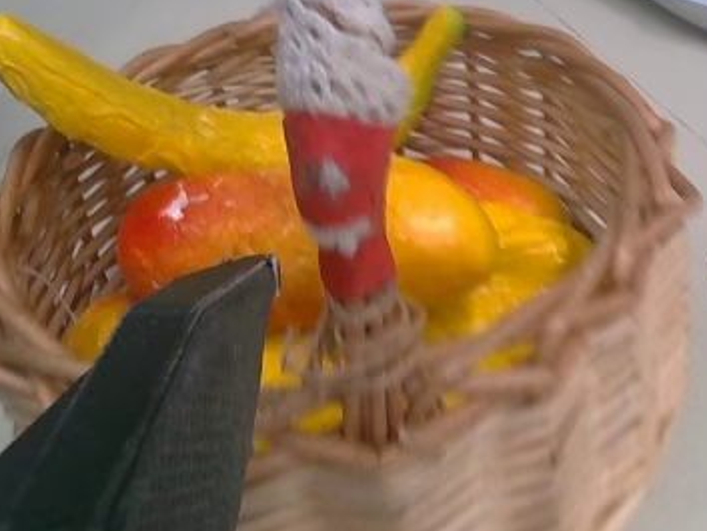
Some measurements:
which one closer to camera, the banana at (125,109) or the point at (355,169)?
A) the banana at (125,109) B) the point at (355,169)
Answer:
B) the point at (355,169)
